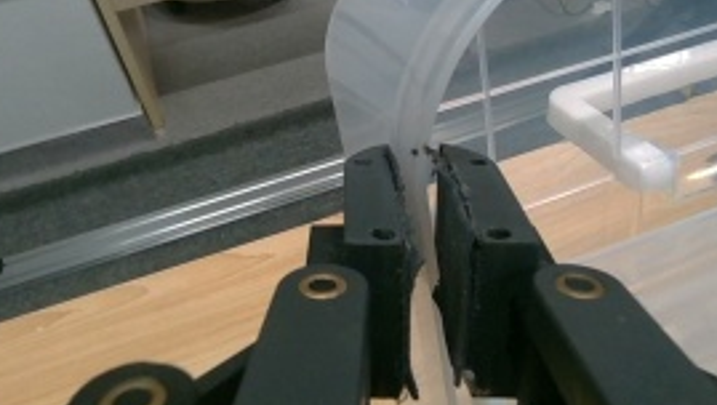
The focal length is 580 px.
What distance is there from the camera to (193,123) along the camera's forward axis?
1.42 metres

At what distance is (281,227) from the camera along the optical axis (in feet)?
3.96

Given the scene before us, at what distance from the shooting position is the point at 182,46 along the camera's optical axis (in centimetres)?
164.8

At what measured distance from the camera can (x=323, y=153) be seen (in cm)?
131.9

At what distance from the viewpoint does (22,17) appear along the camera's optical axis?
1099mm

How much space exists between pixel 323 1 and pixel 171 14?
1.574ft

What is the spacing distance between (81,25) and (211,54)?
0.48 m

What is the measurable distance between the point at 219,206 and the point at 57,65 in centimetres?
45.5

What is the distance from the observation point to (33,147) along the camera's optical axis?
4.545ft

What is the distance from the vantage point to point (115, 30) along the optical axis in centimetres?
119.6

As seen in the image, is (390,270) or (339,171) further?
(339,171)

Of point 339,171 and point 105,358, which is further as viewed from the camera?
point 339,171

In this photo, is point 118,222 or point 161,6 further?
point 161,6

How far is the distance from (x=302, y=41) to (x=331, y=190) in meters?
0.56

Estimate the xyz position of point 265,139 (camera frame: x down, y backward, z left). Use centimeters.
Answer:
(-15.0, -136.2, 22.2)

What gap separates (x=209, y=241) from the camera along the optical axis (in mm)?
1200

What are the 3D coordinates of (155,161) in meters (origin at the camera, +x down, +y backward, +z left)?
(-0.098, -1.338, 0.473)

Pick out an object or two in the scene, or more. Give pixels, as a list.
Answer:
- white handle [686, 67]
